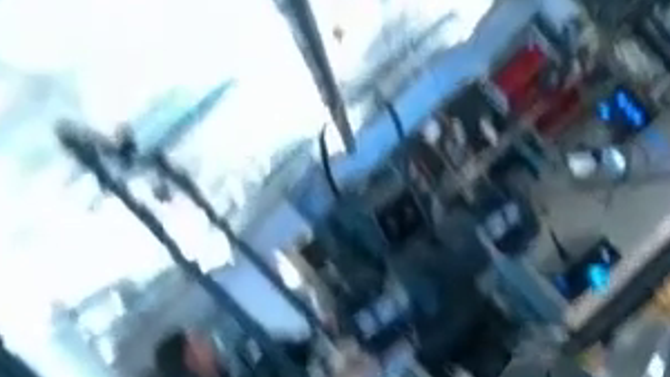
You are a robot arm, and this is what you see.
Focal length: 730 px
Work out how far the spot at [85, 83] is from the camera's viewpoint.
It's roughly 387 centimetres from the lens.

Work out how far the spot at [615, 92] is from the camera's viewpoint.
It's roughly 440 centimetres from the lens.

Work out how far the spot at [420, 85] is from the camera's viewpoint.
It's roughly 448 centimetres from the lens.

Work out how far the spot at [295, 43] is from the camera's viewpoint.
It's roughly 421 centimetres from the lens.

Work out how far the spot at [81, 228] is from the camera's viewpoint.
It's roughly 400 centimetres from the lens.

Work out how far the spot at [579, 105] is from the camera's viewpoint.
It's roughly 443 centimetres from the lens.

